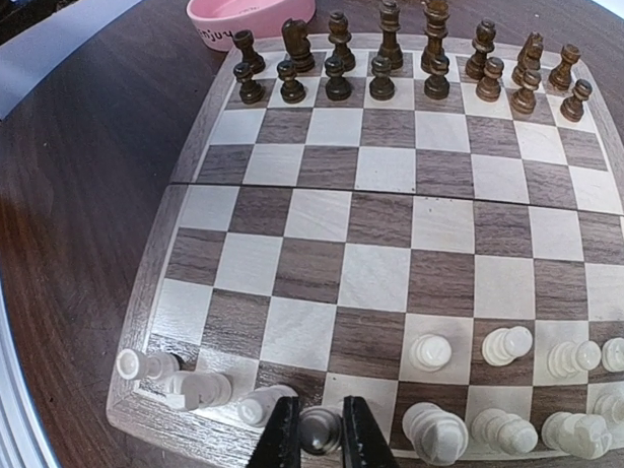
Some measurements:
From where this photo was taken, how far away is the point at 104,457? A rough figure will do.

6in.

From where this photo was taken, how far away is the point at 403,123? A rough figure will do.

7in.

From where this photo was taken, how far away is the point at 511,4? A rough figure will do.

10in.

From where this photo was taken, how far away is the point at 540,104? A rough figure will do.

7in.

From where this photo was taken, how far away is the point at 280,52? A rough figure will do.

9in.

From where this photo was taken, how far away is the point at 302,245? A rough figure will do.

6in.

